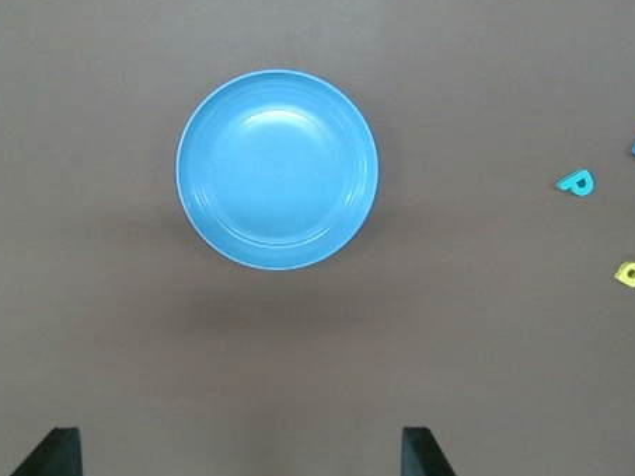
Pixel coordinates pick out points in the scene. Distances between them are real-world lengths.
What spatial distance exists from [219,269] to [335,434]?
24.0 centimetres

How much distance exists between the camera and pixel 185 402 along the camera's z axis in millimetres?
610

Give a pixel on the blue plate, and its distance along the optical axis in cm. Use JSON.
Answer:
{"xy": [276, 170], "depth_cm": 54.8}

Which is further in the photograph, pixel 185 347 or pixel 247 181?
pixel 185 347

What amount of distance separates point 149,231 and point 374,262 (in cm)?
24.1

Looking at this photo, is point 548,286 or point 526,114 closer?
point 526,114

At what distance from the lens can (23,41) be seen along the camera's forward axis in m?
0.503

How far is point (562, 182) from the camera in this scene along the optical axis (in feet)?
1.897

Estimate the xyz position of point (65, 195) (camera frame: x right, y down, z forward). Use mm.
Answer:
(-261, -44, 542)

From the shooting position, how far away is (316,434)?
63.3 centimetres

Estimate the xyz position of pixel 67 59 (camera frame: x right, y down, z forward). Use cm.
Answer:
(-24.4, -17.5, 51.0)

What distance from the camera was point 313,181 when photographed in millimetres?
553

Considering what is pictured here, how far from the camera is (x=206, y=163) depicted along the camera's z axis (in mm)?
538

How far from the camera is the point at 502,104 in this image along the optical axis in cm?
55.7

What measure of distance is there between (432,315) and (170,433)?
328 millimetres

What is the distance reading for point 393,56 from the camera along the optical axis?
21.12 inches

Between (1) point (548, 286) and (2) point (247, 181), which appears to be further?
(1) point (548, 286)

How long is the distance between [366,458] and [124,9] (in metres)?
0.556
